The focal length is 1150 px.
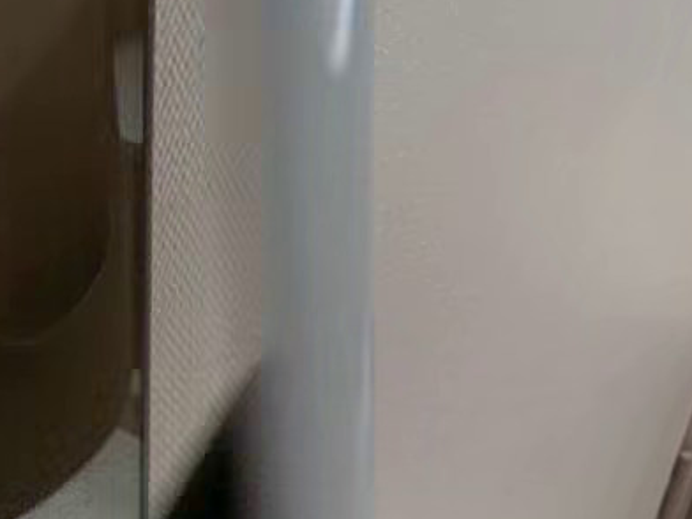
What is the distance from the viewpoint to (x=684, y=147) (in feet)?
1.930

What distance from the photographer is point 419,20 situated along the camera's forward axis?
265 millimetres

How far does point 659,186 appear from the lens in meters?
0.568

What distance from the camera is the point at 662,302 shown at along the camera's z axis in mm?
702

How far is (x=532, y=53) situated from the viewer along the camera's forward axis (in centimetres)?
34.4

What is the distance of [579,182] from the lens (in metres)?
0.435

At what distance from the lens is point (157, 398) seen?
215 millimetres

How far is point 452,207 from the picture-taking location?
1.069 ft

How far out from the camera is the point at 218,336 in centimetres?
22.4

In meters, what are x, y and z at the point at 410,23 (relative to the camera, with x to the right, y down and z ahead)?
(0.015, -0.051, 0.261)
